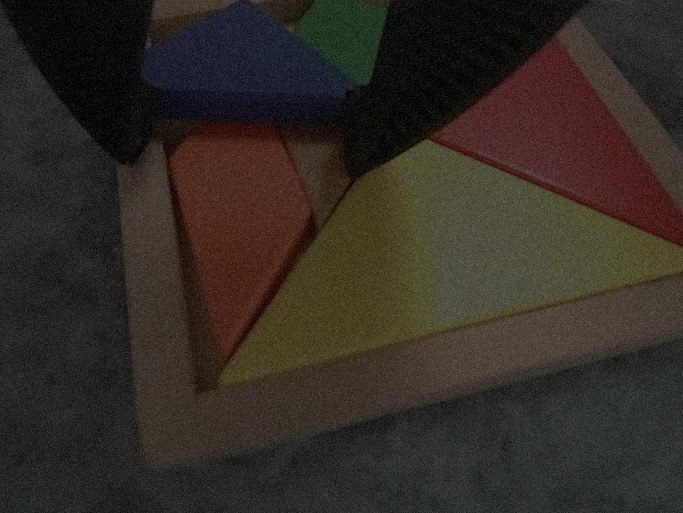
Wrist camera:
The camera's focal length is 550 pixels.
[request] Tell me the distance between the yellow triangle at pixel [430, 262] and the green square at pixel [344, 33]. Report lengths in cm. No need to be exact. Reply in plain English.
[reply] It's about 7 cm.
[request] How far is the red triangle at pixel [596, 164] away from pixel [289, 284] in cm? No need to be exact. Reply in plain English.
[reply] I'd say 7 cm.
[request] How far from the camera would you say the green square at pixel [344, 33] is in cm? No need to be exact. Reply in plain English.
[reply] I'd say 14 cm.
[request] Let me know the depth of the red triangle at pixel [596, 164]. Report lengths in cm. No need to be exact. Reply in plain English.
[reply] About 12 cm.
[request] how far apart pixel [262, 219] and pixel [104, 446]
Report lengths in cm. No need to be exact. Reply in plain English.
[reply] Around 5 cm, point to point.
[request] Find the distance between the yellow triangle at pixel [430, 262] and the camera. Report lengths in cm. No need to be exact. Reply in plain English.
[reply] Roughly 11 cm.
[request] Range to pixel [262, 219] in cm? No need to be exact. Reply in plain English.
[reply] Approximately 11 cm.
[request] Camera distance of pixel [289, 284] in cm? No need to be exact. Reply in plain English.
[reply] Maybe 11 cm.
